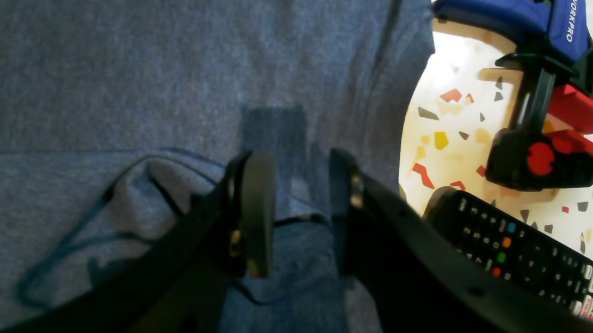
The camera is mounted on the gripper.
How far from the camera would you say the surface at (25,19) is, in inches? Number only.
5.7
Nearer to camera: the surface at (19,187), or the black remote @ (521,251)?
surface at (19,187)
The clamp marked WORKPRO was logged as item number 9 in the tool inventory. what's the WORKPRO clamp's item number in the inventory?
The WORKPRO clamp is item number 9.
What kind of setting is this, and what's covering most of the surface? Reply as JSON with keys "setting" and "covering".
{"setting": "tabletop", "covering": "blue-grey fabric"}
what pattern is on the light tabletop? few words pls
multicolored terrazzo-style speckles
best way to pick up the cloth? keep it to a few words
pinch a raised fold, lift gently
